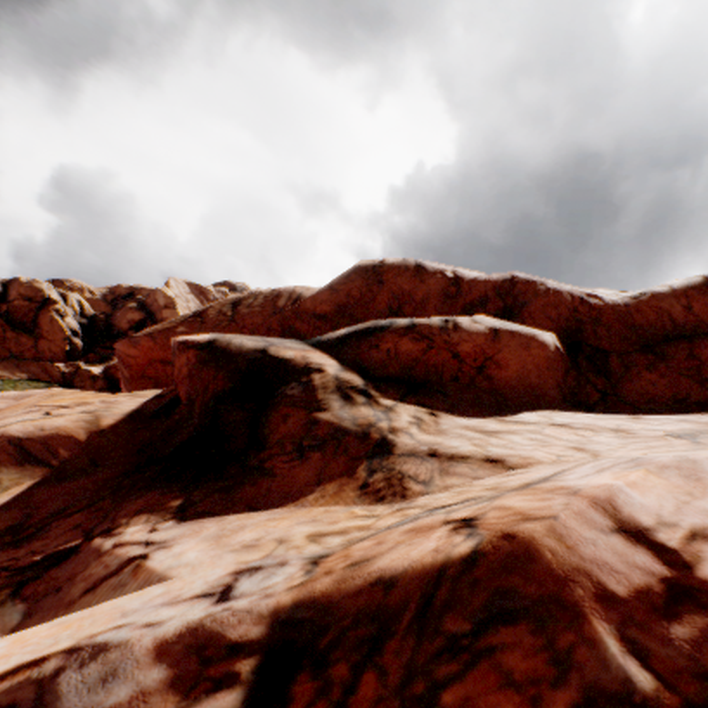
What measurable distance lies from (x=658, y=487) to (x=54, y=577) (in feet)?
33.8

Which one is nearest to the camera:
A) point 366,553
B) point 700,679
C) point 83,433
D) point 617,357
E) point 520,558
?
point 700,679

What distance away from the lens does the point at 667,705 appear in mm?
3017

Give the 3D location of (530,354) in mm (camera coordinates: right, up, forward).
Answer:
(4965, -38, 15227)

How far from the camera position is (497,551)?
14.7 feet

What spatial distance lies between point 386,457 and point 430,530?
188 inches

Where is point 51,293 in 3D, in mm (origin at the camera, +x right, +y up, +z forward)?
(-35467, 6532, 71303)

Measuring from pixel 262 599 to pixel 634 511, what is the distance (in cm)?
389

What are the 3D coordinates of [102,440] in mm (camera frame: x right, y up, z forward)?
(-6736, -2443, 15581)

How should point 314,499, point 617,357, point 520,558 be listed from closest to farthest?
point 520,558 < point 314,499 < point 617,357

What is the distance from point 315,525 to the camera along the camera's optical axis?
8693 millimetres

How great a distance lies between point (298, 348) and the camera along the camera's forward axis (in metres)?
15.9

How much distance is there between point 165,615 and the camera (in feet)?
19.4

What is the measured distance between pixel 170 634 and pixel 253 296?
21.3 m

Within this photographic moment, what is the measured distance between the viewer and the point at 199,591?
6582 mm

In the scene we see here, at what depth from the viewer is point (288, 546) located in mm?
7835

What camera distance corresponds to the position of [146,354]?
24.9 meters

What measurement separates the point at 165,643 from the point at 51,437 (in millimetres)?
11307

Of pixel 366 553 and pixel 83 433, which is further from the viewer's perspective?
pixel 83 433

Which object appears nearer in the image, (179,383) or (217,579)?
(217,579)

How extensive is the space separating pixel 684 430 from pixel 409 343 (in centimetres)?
720

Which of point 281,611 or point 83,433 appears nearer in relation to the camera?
point 281,611

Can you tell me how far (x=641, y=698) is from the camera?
3.07 m
